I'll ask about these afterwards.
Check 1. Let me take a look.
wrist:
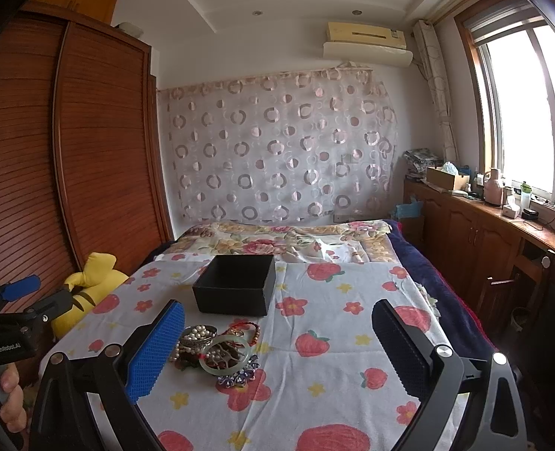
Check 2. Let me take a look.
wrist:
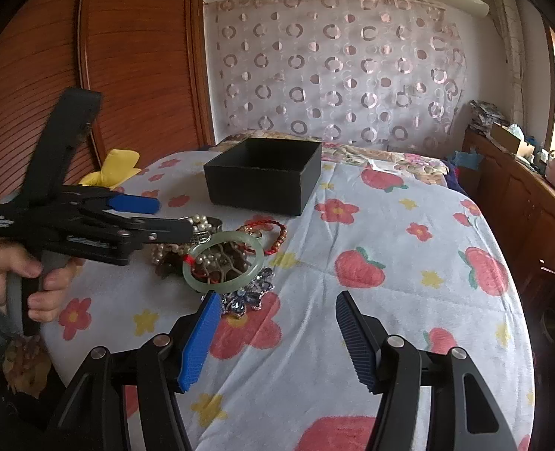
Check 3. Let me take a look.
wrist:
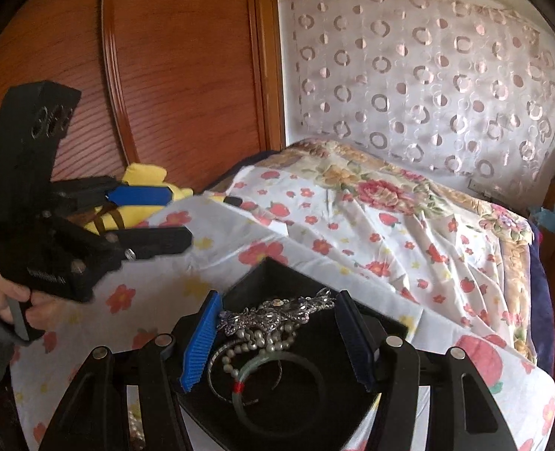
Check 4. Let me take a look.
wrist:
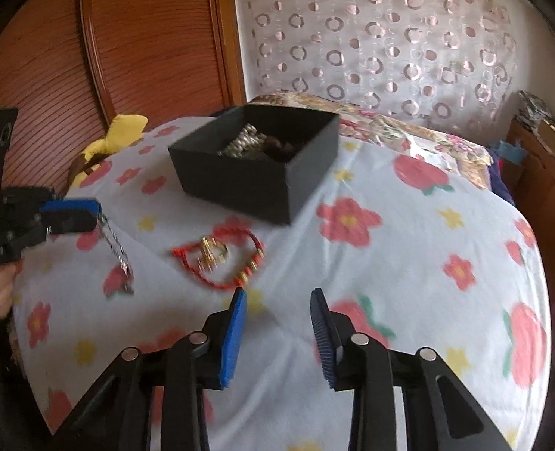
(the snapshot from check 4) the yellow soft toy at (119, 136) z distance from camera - 1.7 ft
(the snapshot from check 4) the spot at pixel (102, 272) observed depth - 0.5 ft
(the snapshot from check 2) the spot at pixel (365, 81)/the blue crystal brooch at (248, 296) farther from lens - the spot at pixel (365, 81)
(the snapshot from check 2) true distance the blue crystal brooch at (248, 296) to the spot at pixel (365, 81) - 6.7 ft
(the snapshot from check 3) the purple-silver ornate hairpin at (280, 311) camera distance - 0.4 ft
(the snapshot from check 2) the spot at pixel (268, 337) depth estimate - 0.5 ft
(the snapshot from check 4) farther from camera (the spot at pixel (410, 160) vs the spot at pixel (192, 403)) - the spot at pixel (410, 160)
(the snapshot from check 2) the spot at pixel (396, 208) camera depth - 0.9 ft
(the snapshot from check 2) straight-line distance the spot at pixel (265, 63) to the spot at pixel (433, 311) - 7.2 ft
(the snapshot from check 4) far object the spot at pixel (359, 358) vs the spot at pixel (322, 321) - the spot at pixel (322, 321)
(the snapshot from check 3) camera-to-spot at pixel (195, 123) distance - 2.7 ft
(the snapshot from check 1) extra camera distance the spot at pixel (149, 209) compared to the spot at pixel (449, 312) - 2.2 ft
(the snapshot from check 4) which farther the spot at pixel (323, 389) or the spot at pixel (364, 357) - the spot at pixel (323, 389)
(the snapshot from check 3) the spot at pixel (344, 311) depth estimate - 0.3 ft
